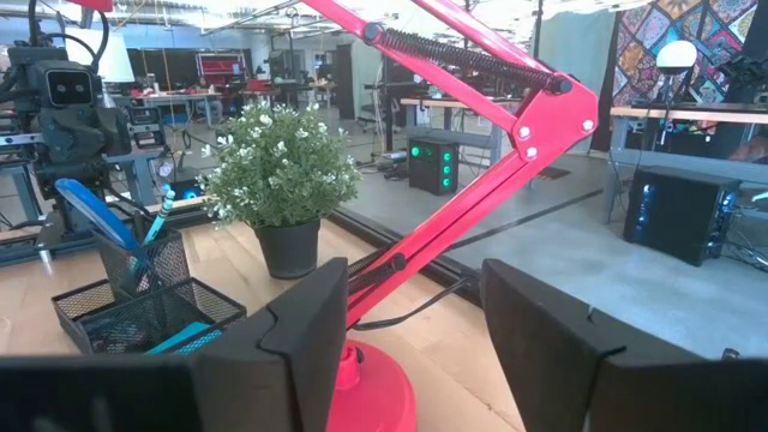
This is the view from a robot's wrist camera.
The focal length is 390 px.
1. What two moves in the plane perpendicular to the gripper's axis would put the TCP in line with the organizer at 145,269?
Left 25.3 centimetres / down 13.7 centimetres.
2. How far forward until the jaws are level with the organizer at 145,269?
26.0 centimetres.
